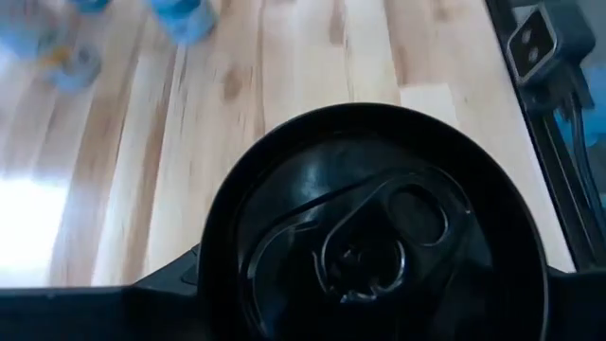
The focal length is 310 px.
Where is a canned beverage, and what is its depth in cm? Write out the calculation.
Location: (186, 15)
Opposite edges: (160, 21), (215, 21)
Span in the image = 215 - 160 = 55 px
Physical span: about 5.4 cm
Distance = focal length * physical span / span in the image = 310 * 5.4 / 55 = 30.4 cm
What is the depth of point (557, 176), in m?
0.23
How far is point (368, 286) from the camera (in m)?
0.07
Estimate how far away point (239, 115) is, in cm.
29.2
